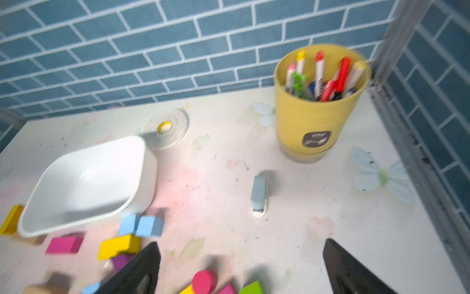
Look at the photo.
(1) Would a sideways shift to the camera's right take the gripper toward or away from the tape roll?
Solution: away from
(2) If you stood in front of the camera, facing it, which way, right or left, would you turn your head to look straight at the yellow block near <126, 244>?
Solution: right
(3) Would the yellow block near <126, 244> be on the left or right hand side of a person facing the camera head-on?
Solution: right
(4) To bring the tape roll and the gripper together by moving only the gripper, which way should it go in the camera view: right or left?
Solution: left
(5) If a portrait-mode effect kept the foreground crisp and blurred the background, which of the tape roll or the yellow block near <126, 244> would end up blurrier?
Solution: the tape roll
